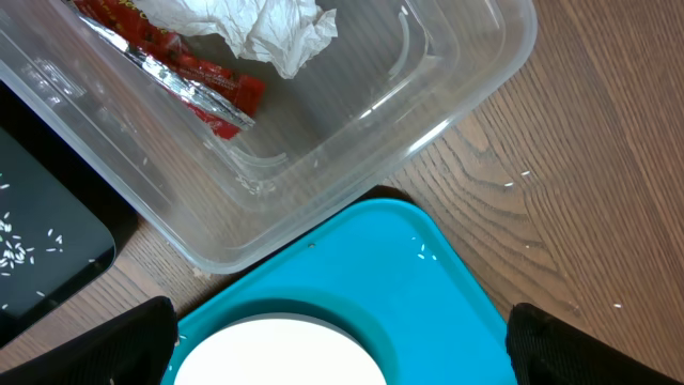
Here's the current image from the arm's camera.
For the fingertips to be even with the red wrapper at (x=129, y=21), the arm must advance 15.2 cm.
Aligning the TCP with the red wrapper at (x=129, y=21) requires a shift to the left.
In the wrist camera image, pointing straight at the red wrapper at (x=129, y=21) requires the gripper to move up.
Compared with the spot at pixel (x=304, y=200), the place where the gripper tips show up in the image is lower.
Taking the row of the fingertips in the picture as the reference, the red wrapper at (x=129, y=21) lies above it.
